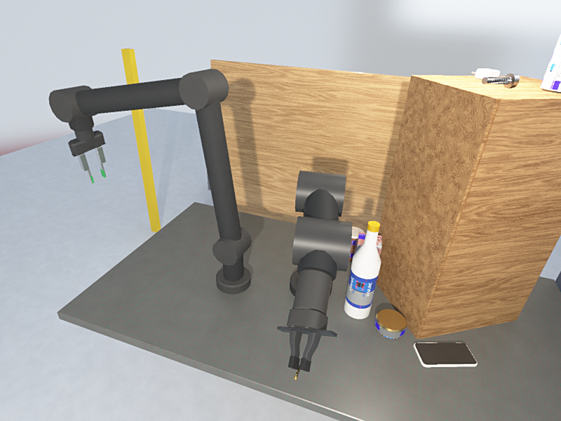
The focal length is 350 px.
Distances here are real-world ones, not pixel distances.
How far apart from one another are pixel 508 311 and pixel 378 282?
1.207 ft

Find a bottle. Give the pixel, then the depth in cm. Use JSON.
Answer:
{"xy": [363, 275], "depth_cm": 93.5}

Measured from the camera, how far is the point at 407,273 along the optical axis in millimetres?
973

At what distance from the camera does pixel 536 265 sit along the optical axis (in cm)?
92.4

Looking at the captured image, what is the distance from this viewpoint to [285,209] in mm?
1725

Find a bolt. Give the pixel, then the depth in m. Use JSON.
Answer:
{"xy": [506, 81], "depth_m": 0.744}

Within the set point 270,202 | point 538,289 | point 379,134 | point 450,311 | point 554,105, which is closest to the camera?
point 554,105

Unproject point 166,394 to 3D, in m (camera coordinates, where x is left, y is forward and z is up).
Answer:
(0.541, 1.651, -0.874)

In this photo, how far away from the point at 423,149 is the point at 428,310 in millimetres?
414

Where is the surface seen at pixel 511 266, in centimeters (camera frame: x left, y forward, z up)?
(-59.8, 90.0, -14.6)

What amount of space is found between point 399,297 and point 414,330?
10.1 centimetres

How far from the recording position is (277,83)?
1.455 meters

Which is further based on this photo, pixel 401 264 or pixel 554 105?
pixel 401 264

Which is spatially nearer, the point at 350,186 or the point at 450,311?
the point at 450,311

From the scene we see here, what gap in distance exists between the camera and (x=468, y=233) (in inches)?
31.36

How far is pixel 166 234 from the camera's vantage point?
4.445 feet

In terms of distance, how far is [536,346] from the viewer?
3.122ft

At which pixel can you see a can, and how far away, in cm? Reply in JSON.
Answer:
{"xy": [390, 323], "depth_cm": 95.4}

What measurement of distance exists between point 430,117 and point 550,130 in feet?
0.765

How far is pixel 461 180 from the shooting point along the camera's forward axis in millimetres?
744

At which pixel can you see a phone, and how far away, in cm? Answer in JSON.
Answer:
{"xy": [444, 354], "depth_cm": 90.5}
